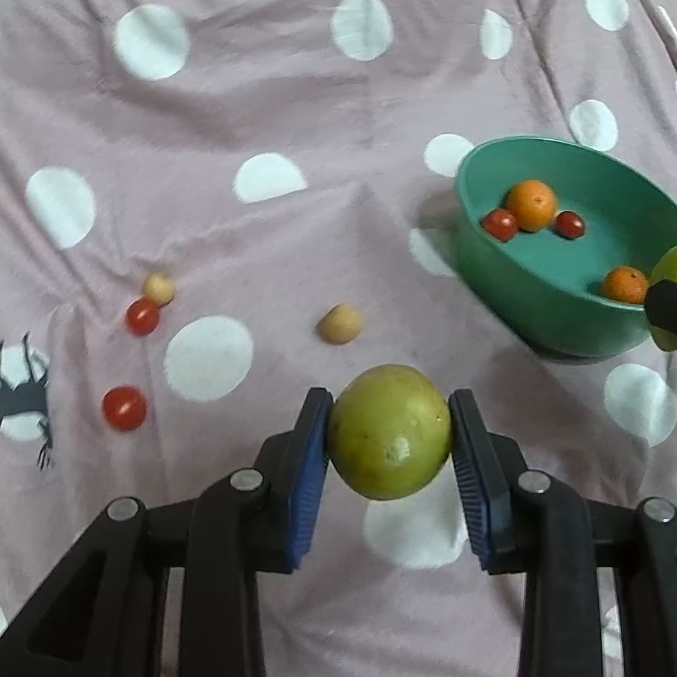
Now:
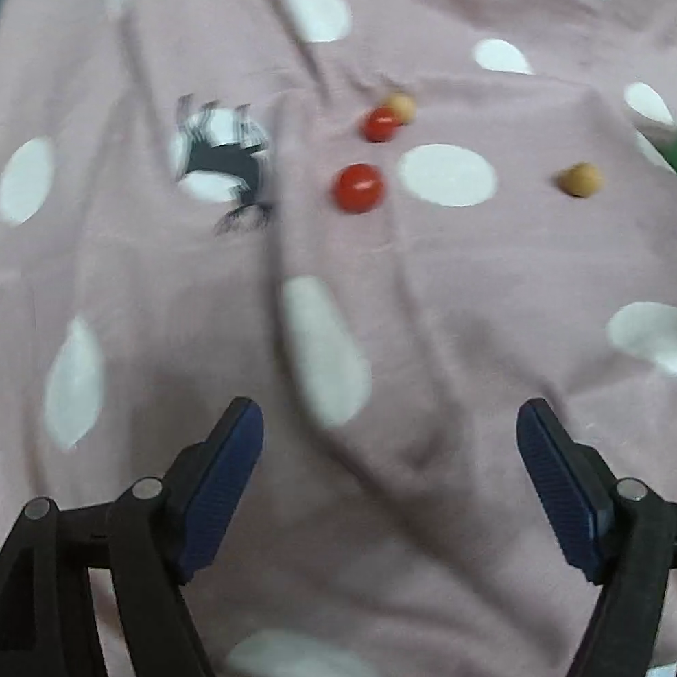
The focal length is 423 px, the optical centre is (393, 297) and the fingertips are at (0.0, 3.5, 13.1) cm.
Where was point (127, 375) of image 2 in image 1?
[12, 607]
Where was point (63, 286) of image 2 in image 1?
out of view
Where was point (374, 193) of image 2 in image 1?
[137, 410]
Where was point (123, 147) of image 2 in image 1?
out of view
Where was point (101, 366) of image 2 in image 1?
out of view
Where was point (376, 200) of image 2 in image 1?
[143, 413]
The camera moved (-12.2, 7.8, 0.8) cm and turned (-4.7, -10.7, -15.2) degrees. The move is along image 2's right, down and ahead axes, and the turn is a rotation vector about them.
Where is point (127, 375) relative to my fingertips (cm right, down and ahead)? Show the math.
In image 1: (12, 607)
Lens distortion: too large to triangulate
Depth by eye ≈ 18.0 cm
Right of the camera ≈ -13.4 cm
Down from the camera ≈ 4.0 cm
From the fingertips = (right, down, depth) - fingertips = (-13.4, 4.0, 18.0) - (0.0, 3.5, 13.1) = (-13.4, 0.5, 4.9) cm
Is that point where the fingertips would close? no
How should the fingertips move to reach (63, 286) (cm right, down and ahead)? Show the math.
In image 1: out of view, so can't triangulate
Depth by eye ≈ 20.6 cm
Right of the camera ≈ -20.8 cm
Down from the camera ≈ -0.7 cm
From the fingertips = (right, down, depth) - fingertips = (-20.8, -0.7, 20.6) - (0.0, 3.5, 13.1) = (-20.8, -4.2, 7.5) cm
Is that point where the fingertips would close? no
